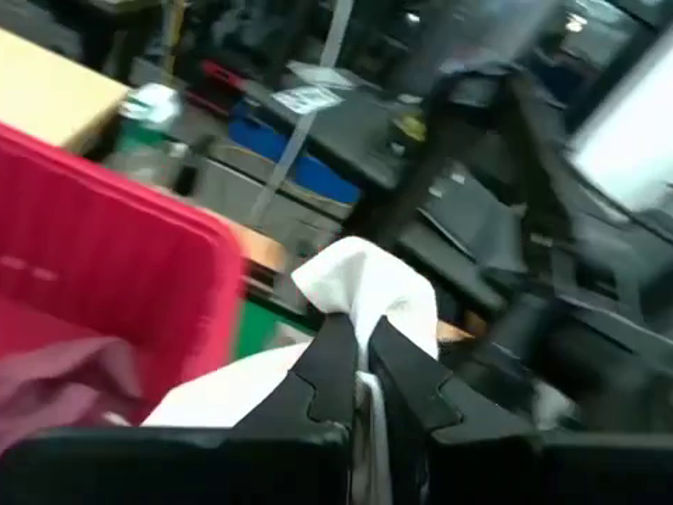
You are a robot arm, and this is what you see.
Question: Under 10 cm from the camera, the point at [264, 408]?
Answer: yep

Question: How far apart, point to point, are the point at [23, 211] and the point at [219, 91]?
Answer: About 250.2 cm, straight-line.

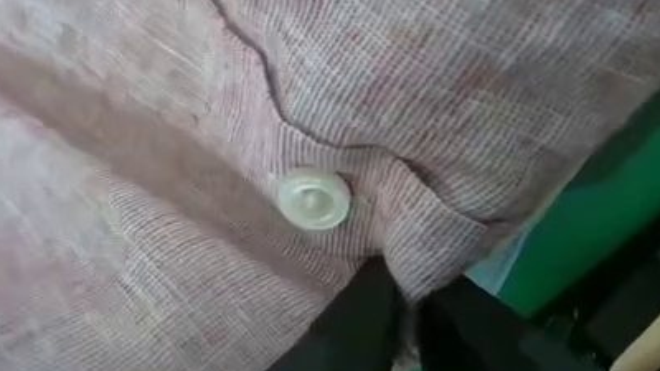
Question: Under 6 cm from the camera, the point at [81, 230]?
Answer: nope

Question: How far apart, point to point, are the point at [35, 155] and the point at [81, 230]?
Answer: About 2.4 cm, straight-line.

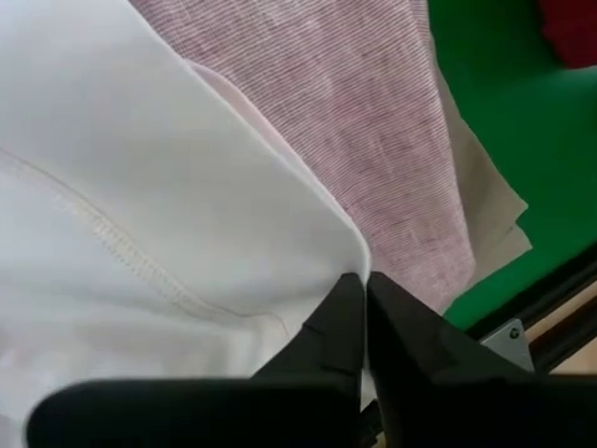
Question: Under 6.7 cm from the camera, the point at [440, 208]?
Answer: nope

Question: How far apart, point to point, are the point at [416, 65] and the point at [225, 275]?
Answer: About 8.9 cm, straight-line.

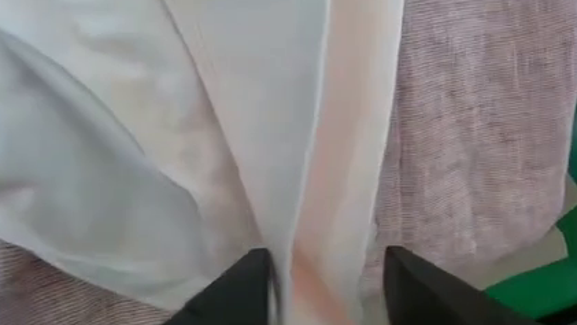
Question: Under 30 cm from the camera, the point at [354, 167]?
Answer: yep

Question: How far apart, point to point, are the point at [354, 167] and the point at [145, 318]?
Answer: About 8.5 cm, straight-line.

